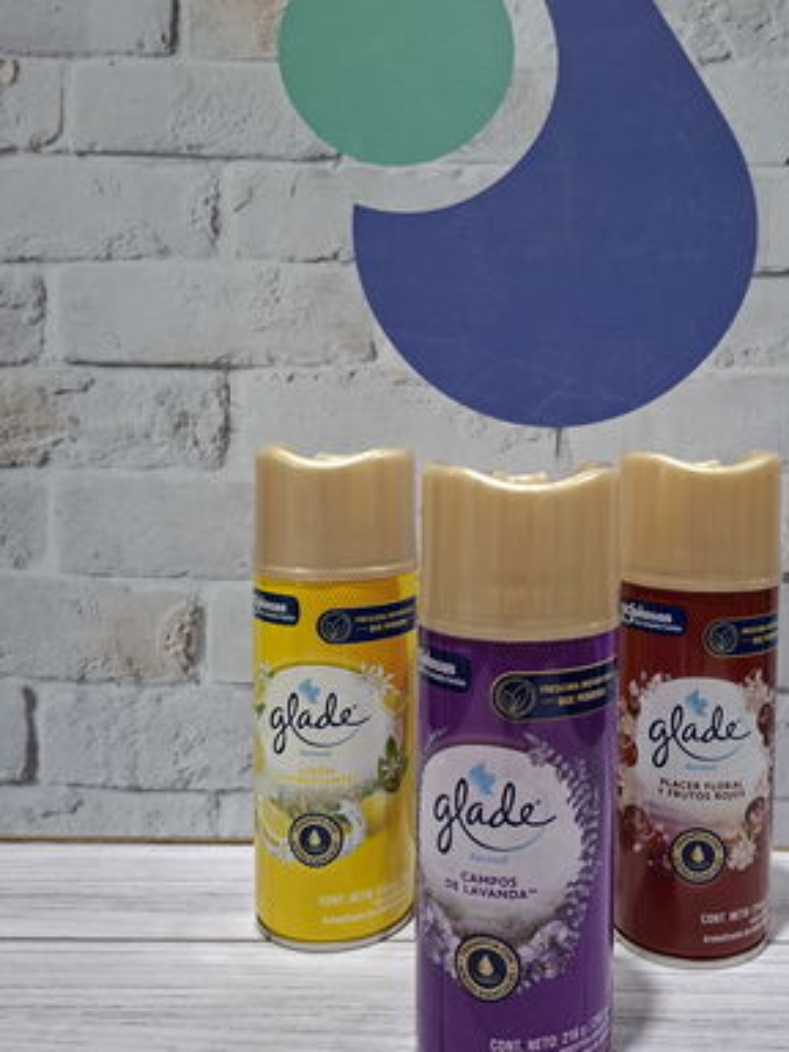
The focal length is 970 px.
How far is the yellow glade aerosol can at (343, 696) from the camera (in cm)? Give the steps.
Edge pixels: (334, 454), (334, 948)
Real size ≈ 18.6 cm
Size in pixels = 948 − 454 = 494 px
Distance from the camera = focal length × real size ÷ size in pixels = 970 × 18.6 ÷ 494 = 36.5 cm
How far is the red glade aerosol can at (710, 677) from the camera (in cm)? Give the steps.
Edge pixels: (700, 464), (697, 963)
Real size ≈ 18.5 cm
Size in pixels = √((700 − 697)² + (963 − 464)²) = 499 px
Distance from the camera = focal length × real size ÷ size in pixels = 970 × 18.5 ÷ 499 = 36.0 cm
